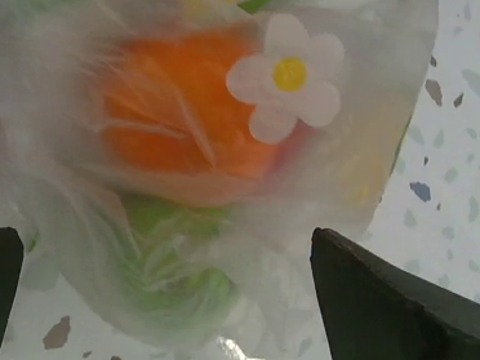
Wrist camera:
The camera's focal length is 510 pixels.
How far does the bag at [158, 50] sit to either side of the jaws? 0.3 cm left
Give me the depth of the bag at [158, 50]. 17.1 cm
